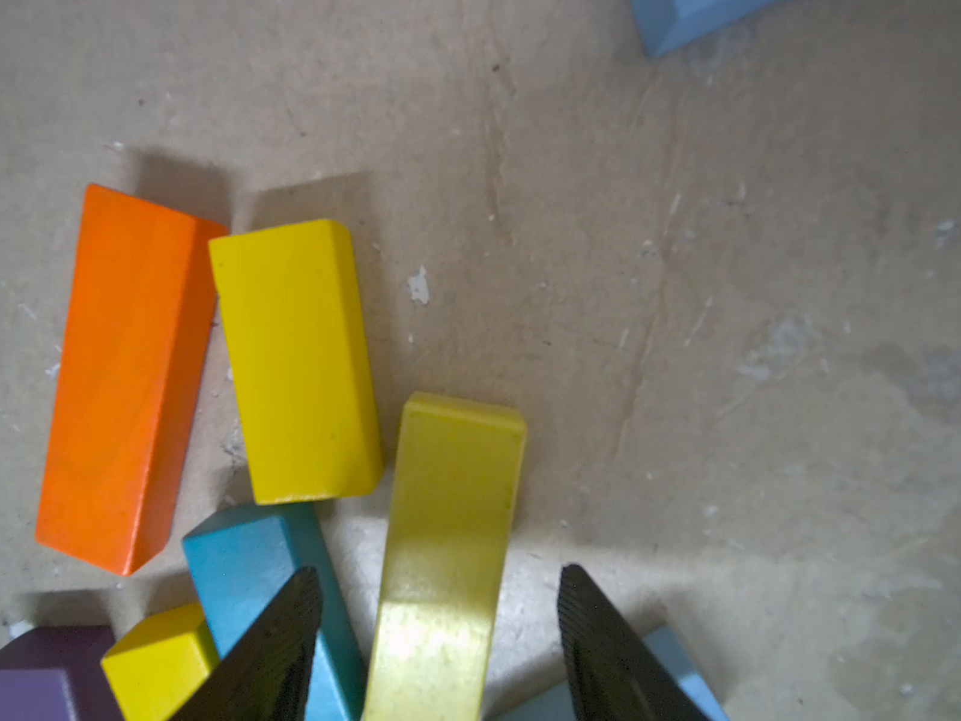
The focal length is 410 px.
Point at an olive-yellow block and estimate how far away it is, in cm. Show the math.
Pixel: (454, 487)
Edge pixels: (384, 555), (502, 570)
Apparent size = √((502 - 384)² + (570 - 555)²) = 119 px
Real size ≈ 2.9 cm
Depth = focal length × real size / apparent size = 410 × 2.9 / 119 = 10.0 cm
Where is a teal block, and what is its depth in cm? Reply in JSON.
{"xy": [248, 562], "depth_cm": 10.1}
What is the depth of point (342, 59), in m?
0.099
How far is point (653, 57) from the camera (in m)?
0.093
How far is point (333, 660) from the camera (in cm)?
10.5
